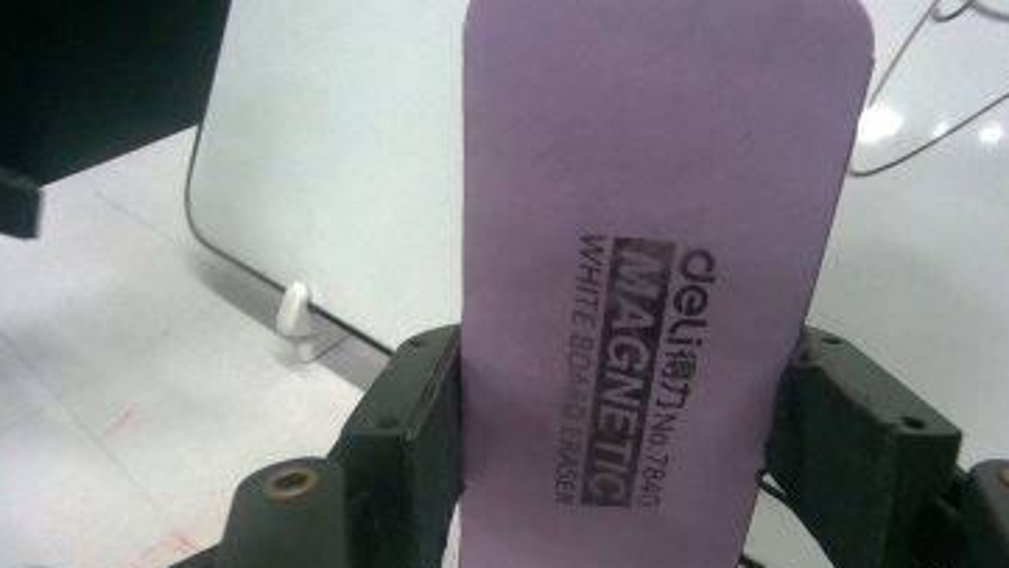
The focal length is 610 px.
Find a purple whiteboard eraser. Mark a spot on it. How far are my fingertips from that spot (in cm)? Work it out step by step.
Where the fingertips would meet: pixel (611, 382), depth ≈ 11.2 cm
Purple whiteboard eraser: pixel (661, 110), depth ≈ 7.4 cm
Ahead = object depth - fingertip depth = 7.4 - 11.2 = -3.8 cm
Right of the fingertips ≈ 0.3 cm
Down from the fingertips ≈ -3.6 cm
Distance = √(ahead² + right² + down²) = √((-3.8)² + 0.3² + (-3.6)²) = 5.2 cm
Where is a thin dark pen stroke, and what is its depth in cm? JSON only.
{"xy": [879, 169], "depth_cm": 14.4}
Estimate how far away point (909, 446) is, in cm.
6.7
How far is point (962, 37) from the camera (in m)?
0.135
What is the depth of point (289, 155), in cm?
26.6
